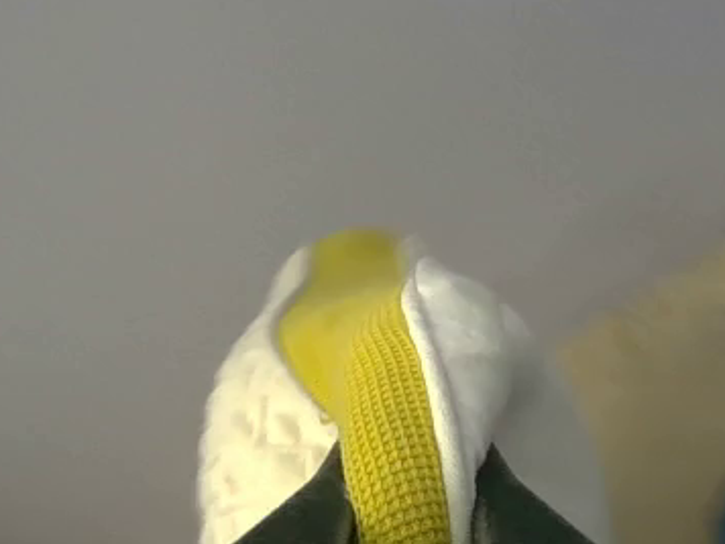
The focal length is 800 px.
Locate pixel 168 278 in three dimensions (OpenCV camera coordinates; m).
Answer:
(-0.131, 0.005, 0.556)

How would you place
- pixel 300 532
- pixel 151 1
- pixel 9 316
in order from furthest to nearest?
pixel 9 316, pixel 151 1, pixel 300 532

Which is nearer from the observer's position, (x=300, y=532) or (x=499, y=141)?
(x=300, y=532)

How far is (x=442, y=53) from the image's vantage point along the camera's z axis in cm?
46.4

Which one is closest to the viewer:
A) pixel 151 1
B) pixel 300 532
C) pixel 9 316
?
pixel 300 532

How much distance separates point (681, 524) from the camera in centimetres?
45.1

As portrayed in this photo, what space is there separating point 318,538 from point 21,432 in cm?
62.8

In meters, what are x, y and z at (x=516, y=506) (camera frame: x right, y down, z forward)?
(0.019, 0.029, 0.095)

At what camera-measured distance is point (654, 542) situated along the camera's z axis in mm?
455

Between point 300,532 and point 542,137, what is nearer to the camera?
point 300,532

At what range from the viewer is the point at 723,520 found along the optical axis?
0.43 m

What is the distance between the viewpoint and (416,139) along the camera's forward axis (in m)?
0.50

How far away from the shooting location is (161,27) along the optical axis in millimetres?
447

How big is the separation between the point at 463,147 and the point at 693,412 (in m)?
0.22

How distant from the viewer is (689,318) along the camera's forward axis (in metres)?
0.54

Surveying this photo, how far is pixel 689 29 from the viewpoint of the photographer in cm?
46.2

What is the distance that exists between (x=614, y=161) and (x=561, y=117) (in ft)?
0.17

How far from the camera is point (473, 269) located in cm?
56.6

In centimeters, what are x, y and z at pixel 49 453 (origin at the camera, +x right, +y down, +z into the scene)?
(-25.7, 15.0, 66.7)

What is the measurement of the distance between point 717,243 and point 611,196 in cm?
9.5

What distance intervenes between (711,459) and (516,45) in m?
0.27

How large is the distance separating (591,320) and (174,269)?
0.31 meters
